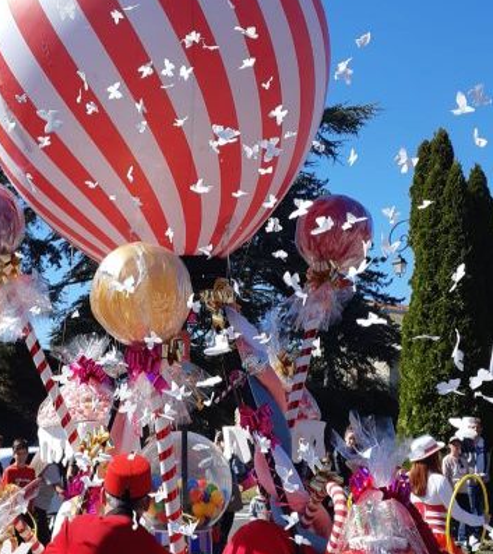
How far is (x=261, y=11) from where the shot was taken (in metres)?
4.10

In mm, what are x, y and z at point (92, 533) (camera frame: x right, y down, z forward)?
(-567, 951, 3367)

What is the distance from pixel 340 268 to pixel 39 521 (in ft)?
20.4

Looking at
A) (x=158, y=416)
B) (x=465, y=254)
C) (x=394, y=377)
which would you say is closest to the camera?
(x=158, y=416)

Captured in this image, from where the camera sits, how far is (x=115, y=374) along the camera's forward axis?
14.7ft

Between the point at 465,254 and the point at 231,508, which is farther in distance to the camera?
the point at 465,254

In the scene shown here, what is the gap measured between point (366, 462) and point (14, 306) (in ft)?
5.95

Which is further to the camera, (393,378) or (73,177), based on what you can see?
(393,378)

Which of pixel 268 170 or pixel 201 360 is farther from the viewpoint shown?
pixel 201 360

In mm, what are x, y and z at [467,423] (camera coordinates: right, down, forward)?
(1354, 904, 5784)

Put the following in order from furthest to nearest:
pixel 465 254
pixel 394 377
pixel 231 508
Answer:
pixel 394 377 → pixel 465 254 → pixel 231 508

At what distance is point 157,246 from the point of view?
13.4 feet

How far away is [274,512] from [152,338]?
41.0 inches

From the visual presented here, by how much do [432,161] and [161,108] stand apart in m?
11.4

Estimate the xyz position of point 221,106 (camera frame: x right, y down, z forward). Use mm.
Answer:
(-111, -737, 4094)

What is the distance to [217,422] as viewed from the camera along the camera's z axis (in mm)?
20699

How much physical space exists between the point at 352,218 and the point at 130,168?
1.33 meters

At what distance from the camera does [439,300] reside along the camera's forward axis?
14.2 metres

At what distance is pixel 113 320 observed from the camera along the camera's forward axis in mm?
3933

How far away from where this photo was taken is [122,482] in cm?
343

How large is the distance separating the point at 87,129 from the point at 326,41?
1294 mm

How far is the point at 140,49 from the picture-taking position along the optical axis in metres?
3.95

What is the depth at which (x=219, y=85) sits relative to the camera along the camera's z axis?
405cm
